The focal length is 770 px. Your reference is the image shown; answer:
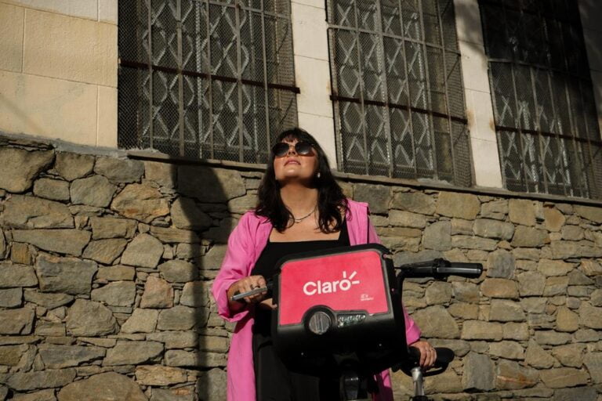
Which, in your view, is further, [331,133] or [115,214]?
[331,133]

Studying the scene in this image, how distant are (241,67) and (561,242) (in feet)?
10.8

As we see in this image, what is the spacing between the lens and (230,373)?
255 cm

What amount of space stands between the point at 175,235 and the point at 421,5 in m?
3.36

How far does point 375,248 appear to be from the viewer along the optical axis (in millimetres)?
2055

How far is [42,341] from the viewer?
15.6 ft

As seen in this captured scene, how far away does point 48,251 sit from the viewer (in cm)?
492

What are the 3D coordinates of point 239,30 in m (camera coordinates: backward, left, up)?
(-6.16, 0.49, 1.35)

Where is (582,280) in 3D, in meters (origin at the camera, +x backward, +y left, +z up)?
(-6.97, -2.54, -0.73)

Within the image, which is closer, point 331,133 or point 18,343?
point 18,343

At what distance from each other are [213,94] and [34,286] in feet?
6.53

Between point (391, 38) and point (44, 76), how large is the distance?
3.08 m

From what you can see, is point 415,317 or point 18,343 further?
point 415,317

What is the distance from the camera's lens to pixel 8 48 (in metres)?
5.11

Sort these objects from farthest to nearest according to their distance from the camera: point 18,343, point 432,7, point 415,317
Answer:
point 432,7 > point 415,317 > point 18,343

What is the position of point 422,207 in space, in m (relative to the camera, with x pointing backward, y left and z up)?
(-6.40, -1.00, -0.06)

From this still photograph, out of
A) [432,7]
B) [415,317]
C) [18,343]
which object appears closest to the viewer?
[18,343]

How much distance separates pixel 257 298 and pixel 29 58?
3.63m

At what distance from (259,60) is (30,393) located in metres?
3.04

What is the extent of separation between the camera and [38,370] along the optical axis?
4684mm

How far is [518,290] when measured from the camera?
6.60 meters

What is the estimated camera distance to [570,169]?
7504mm

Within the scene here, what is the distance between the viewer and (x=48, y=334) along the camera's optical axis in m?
4.78
